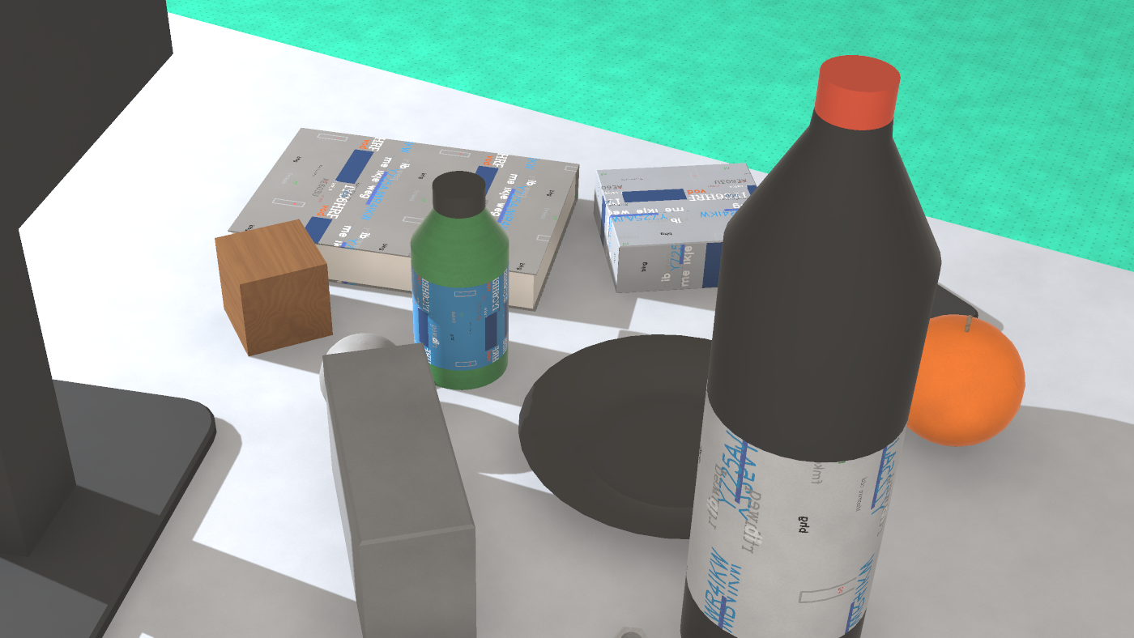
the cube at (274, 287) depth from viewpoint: 0.89 m
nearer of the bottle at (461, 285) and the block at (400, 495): The block
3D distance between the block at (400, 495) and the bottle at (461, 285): 0.18 m
